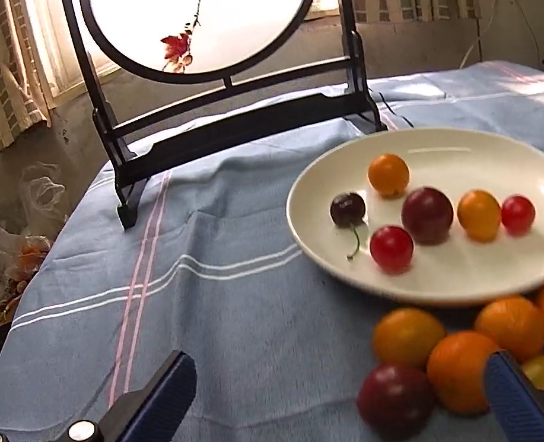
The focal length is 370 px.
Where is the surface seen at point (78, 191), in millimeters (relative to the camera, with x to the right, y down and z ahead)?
(-715, -121, 1204)

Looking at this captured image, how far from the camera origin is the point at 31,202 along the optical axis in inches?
38.08

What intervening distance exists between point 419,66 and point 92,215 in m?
1.11

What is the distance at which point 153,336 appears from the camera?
0.848 feet

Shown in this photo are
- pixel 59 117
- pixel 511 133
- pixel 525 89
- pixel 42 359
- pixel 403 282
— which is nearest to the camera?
pixel 403 282

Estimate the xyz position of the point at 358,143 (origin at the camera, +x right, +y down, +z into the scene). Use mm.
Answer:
(89, -84, 375)

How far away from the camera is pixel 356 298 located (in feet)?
0.79

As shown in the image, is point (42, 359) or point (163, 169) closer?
point (42, 359)

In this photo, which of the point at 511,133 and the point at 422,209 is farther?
the point at 511,133

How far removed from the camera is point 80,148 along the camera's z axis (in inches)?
45.73

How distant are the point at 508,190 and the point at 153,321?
0.33 m

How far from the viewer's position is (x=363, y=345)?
208mm

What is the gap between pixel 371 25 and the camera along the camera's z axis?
1038 millimetres

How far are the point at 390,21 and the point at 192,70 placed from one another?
715 mm

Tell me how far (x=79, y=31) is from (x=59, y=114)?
906 mm

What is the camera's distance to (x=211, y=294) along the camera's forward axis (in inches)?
11.09

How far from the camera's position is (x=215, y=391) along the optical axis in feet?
0.66

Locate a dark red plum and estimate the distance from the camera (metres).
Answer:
[394,398], 0.145 metres
